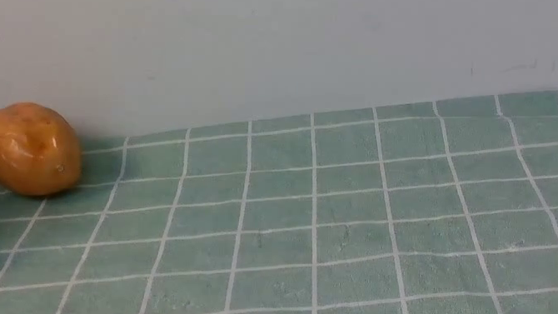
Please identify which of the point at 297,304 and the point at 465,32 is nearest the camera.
The point at 297,304 is in front.

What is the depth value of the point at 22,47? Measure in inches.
It's roughly 20.8in from the lens.

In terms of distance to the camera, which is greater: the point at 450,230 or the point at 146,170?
The point at 146,170 sits farther back.

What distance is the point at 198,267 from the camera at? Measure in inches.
Estimated at 16.2in.

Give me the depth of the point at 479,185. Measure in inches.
About 17.7in from the camera.

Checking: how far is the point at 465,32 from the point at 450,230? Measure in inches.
~6.7in

